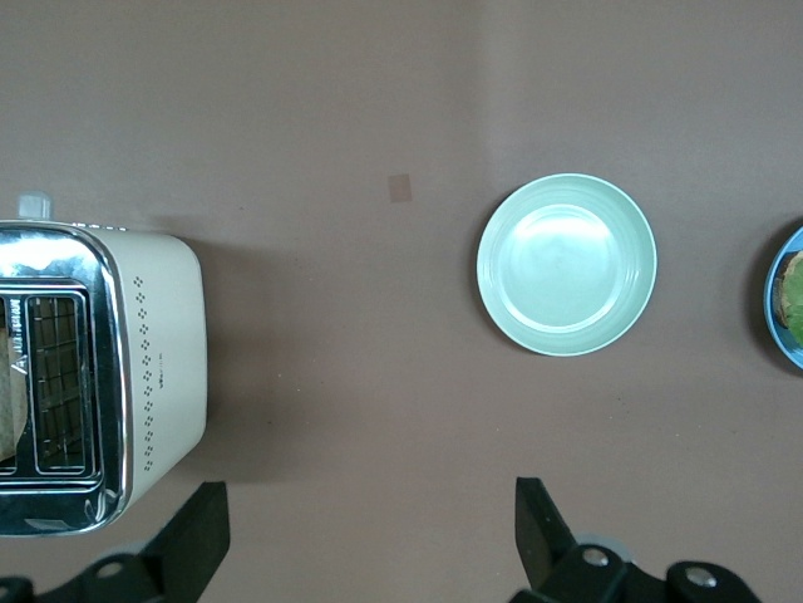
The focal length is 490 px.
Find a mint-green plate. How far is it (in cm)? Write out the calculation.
Position in the image: (567, 258)
Edges: (567, 173), (567, 354)
Size in pixels = 354 − 173 = 181 px
Physical size ≈ 19.8 cm
Depth = focal length × physical size / size in pixels = 490 × 19.8 / 181 = 53.6 cm
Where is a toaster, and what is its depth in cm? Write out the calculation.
Position in the image: (104, 327)
Edges: (103, 226), (103, 524)
Size in pixels = 524 − 226 = 298 px
Physical size ≈ 23.9 cm
Depth = focal length × physical size / size in pixels = 490 × 23.9 / 298 = 39.3 cm
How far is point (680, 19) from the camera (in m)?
0.53
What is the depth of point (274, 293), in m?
0.55
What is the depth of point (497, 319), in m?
0.53
